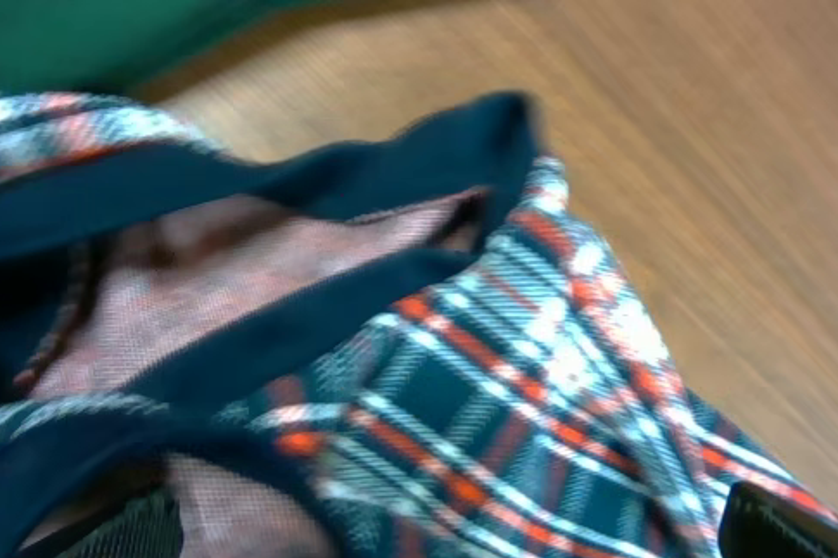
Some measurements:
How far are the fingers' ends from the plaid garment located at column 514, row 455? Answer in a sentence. I estimate 8 centimetres.
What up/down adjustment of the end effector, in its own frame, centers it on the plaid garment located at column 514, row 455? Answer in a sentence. Shift 5 centimetres down.
